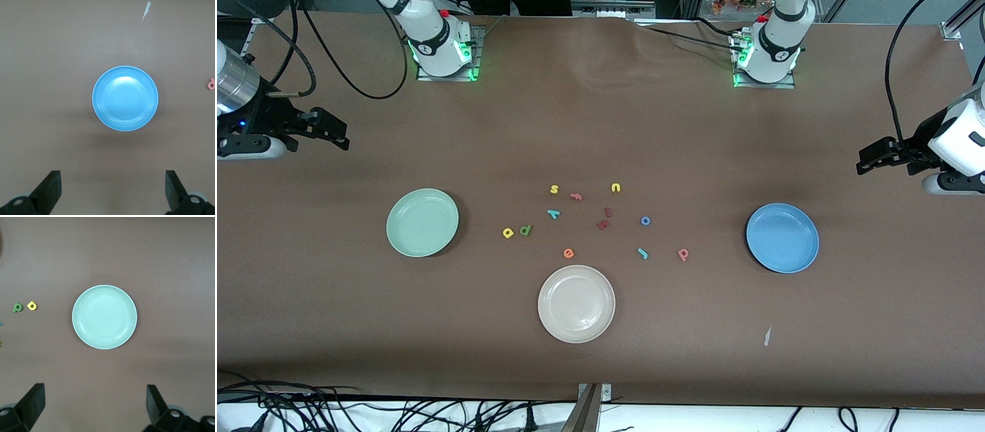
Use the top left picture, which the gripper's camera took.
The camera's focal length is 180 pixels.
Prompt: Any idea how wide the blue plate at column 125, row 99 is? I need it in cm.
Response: 19.9 cm

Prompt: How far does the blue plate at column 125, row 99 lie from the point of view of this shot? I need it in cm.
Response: 55.2 cm

